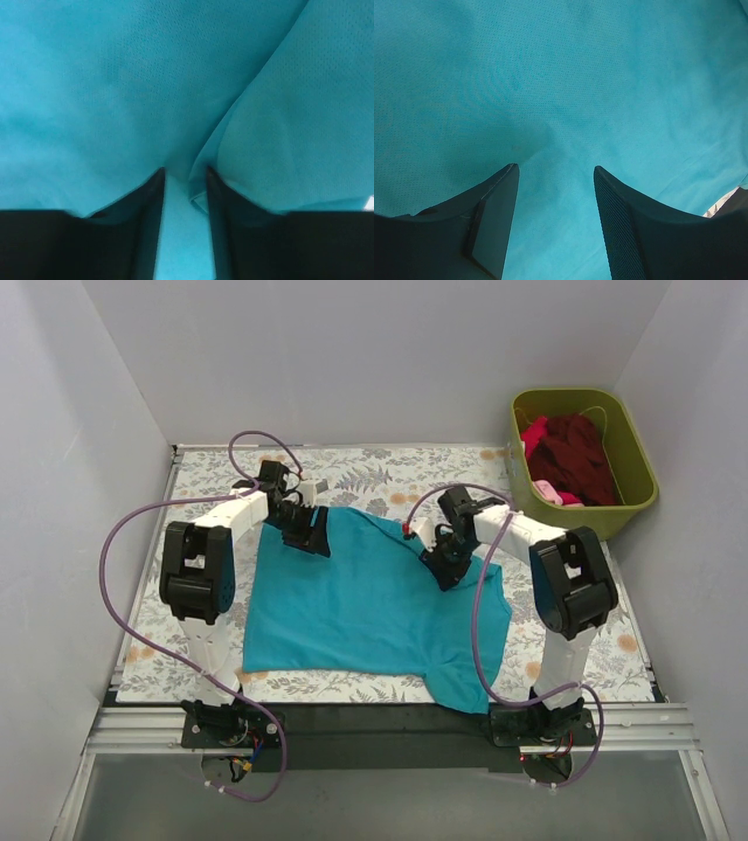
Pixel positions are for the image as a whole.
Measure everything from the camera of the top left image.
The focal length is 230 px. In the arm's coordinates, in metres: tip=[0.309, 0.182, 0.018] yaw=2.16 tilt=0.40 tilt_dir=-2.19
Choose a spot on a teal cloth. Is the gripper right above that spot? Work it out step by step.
Teal cloth: pixel (257, 134)
Going straight down, the gripper lands at: (186, 168)
Gap right in the image ≈ 0.041 m
Gap up in the image ≈ 0.031 m
Image right, in the arm's axes = (cos(yaw), sin(yaw)) = (cos(2.16), sin(2.16)) = (-0.556, 0.831)
Image up, in the arm's axes = (-sin(yaw), cos(yaw)) = (-0.831, -0.556)
Move = gap right × image right + gap up × image up = 0.041 × (-0.556, 0.831) + 0.031 × (-0.831, -0.556) = (-0.049, 0.017) m
Goal = tip + move = (0.309, 0.182) + (-0.049, 0.017) = (0.260, 0.199) m
Length of the move = √((-0.049)² + 0.017²) = 0.052 m
Lined up (within 0.02 m)? 0.052 ≥ 0.02, so no
